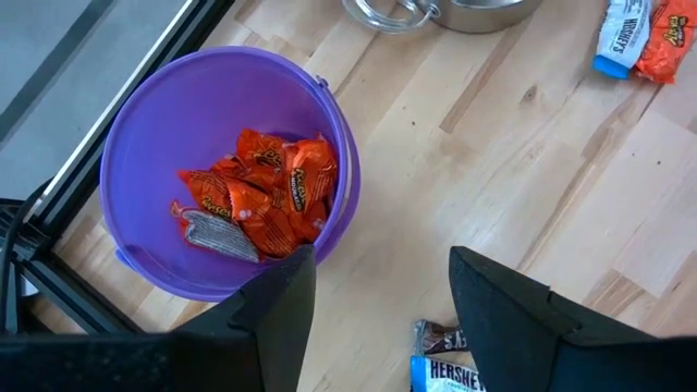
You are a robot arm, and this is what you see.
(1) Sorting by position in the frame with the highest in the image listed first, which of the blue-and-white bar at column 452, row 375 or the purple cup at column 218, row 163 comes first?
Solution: the purple cup
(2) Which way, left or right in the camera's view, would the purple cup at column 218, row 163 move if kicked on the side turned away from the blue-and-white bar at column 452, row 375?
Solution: right
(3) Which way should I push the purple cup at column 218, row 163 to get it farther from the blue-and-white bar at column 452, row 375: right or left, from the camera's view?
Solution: left
